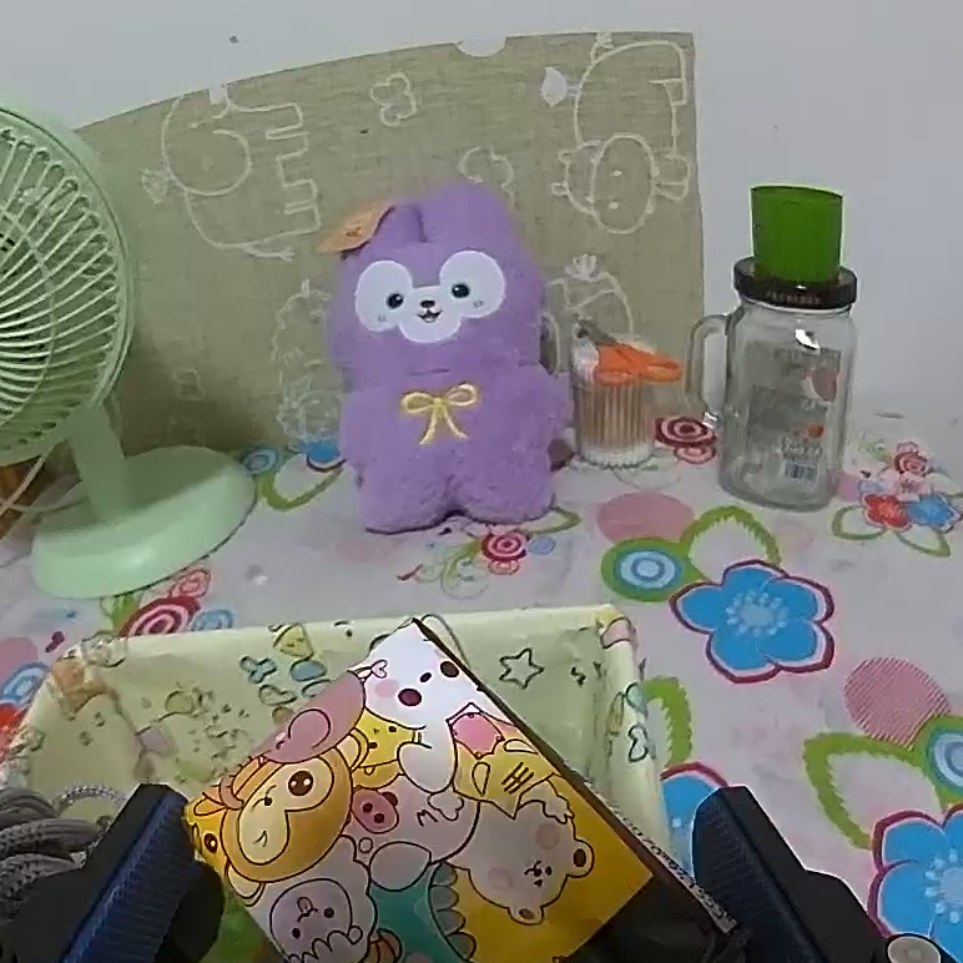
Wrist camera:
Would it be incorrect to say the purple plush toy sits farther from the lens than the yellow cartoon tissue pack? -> no
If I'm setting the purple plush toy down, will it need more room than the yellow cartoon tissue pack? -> yes
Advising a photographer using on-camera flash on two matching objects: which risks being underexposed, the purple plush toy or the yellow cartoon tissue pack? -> the purple plush toy
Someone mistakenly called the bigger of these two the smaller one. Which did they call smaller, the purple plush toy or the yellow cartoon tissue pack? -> the purple plush toy
